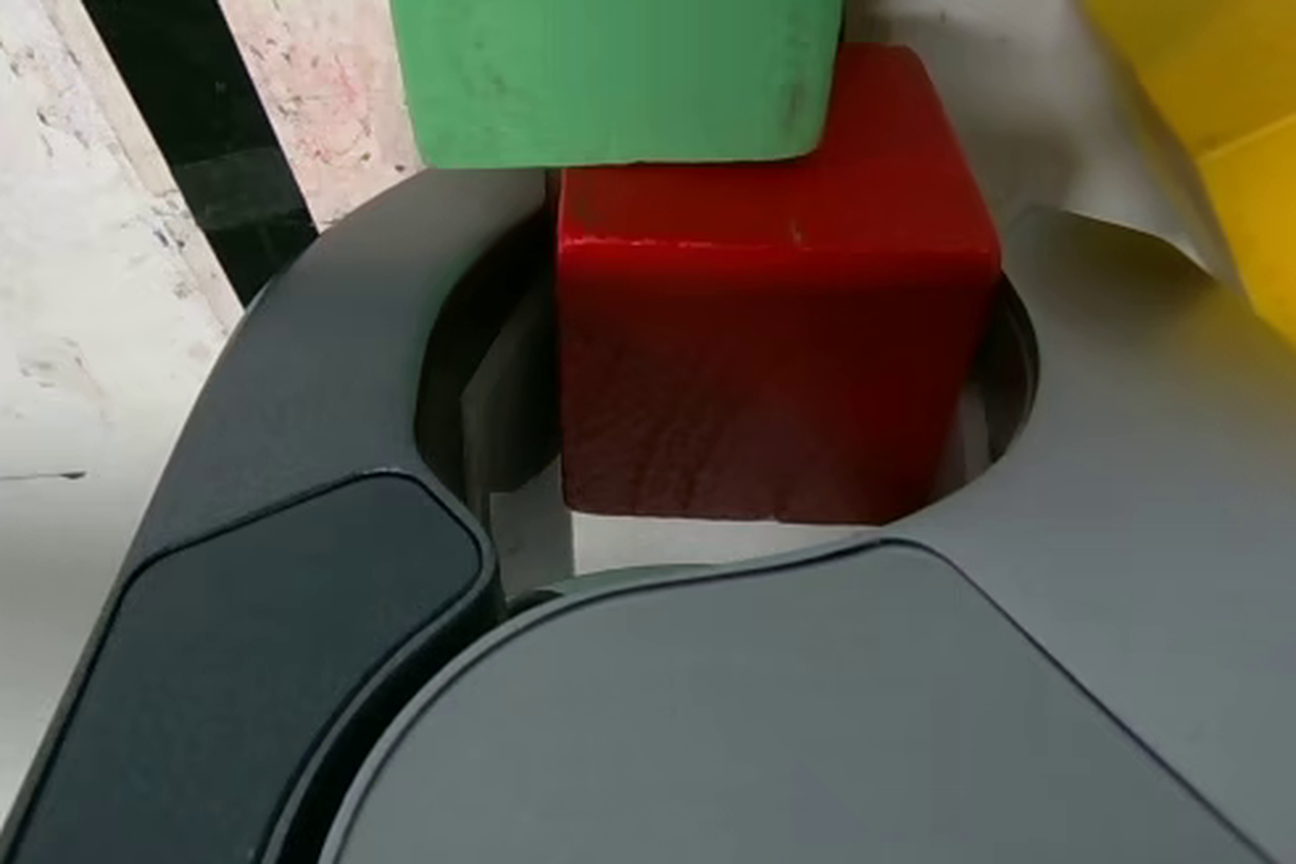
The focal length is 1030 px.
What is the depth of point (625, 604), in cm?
6.3
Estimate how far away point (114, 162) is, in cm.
15.3
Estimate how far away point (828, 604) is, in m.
0.06
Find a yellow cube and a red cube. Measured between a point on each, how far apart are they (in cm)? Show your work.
Yellow cube: pixel (1242, 11), depth ≈ 10.5 cm
Red cube: pixel (773, 320), depth ≈ 9.2 cm
Difference across the image ≈ 6.0 cm
Depth difference = 10.5 − 9.2 = 1.3 cm
Distance = √(difference across the image² + depth difference²) = √(6.0² + 1.3²) = 6.1 cm
